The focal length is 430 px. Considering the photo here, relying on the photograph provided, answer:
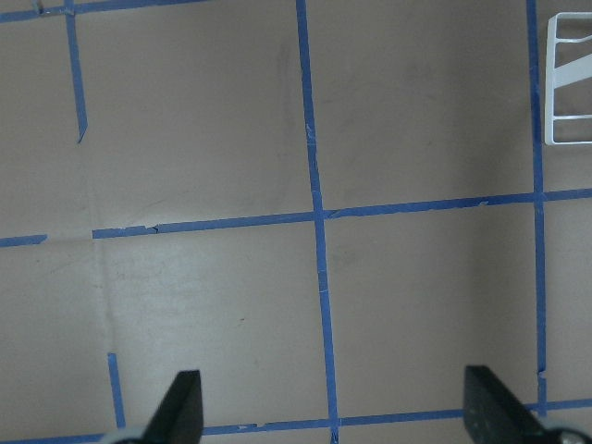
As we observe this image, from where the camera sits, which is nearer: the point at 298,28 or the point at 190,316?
the point at 298,28

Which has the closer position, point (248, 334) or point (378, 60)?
point (378, 60)

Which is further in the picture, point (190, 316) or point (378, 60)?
point (190, 316)

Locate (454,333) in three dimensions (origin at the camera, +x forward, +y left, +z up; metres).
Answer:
(0.483, -0.176, -0.125)

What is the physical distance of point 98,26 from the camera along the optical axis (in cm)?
45.5

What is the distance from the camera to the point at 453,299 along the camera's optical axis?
479mm

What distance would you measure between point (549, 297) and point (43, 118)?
1.934ft

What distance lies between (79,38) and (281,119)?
0.232 metres

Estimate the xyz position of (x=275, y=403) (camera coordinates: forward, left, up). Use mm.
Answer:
(495, 26, -209)

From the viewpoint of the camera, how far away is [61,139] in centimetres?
46.8

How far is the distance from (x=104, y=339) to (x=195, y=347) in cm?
10.5

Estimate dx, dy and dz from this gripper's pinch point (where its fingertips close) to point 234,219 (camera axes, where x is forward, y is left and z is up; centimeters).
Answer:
(31.4, 8.2, 6.0)

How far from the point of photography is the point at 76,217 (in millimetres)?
477

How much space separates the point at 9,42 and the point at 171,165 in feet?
0.711

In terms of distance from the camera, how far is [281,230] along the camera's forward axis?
0.474m

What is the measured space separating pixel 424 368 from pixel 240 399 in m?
0.213

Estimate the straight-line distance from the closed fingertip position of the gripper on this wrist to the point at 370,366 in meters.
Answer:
0.353

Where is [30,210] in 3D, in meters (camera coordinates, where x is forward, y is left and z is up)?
(0.477, 0.297, 0.013)

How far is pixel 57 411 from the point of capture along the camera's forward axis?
501mm

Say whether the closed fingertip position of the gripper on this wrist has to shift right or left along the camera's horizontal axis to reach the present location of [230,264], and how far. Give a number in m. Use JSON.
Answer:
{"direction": "left", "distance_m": 0.086}

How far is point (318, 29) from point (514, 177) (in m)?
0.262

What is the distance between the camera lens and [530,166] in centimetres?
46.2

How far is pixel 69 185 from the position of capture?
1.552 ft

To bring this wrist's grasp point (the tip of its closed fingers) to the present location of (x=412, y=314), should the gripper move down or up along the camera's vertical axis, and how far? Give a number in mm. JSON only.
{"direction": "down", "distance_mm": 46}

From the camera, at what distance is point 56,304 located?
488 millimetres
